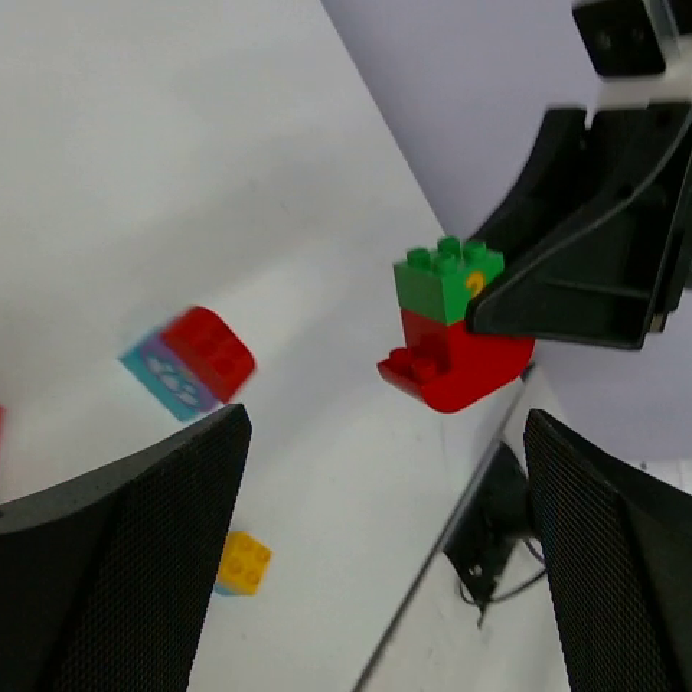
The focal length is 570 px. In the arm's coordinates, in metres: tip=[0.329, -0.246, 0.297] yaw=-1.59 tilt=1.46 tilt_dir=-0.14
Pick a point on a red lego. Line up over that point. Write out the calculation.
Red lego: at (201, 339)
Spot straight below the gripper: (22, 544)
Offset right in the picture ≈ 0.040 m
Offset up in the picture ≈ 0.122 m
Picture right, in the arm's axes = (cos(yaw), sin(yaw)) = (cos(-1.59), sin(-1.59)) = (-0.019, -1.000)
Picture up, in the arm's axes = (-sin(yaw), cos(yaw)) = (1.000, -0.019)
Move = offset right × picture right + offset up × picture up = 0.040 × (-0.019, -1.000) + 0.122 × (1.000, -0.019) = (0.121, -0.042) m
Target = tip + move = (0.329, -0.246) + (0.121, -0.042) = (0.450, -0.288) m
Distance to move = √(0.121² + (-0.042)²) = 0.128 m
Lined up already (within 0.02 m)? 0.128 ≥ 0.02, so no
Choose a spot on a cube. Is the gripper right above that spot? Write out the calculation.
Cube: at (245, 558)
Spot straight below the gripper: (22, 544)
Offset right in the picture ≈ 0.125 m
Offset up in the picture ≈ 0.006 m (measured in the arm's xy plane; from this camera angle, the point appears below the landing spot)
Picture right, in the arm's axes = (cos(yaw), sin(yaw)) = (cos(-1.59), sin(-1.59)) = (-0.019, -1.000)
Picture up, in the arm's axes = (-sin(yaw), cos(yaw)) = (1.000, -0.019)
Move = offset right × picture right + offset up × picture up = 0.125 × (-0.019, -1.000) + 0.006 × (1.000, -0.019) = (0.004, -0.125) m
Target = tip + move = (0.329, -0.246) + (0.004, -0.125) = (0.333, -0.371) m
Distance to move = √(0.004² + (-0.125)²) = 0.125 m
Lined up (within 0.02 m)? 0.125 ≥ 0.02, so no
